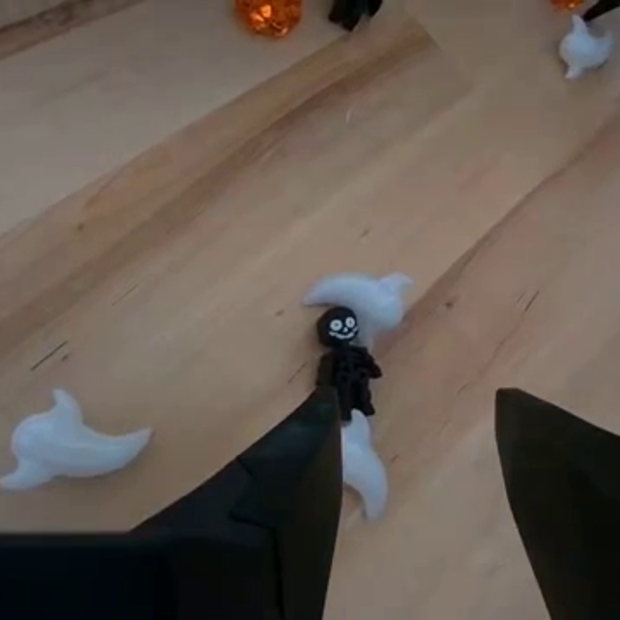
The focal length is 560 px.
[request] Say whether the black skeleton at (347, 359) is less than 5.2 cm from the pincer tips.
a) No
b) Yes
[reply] a
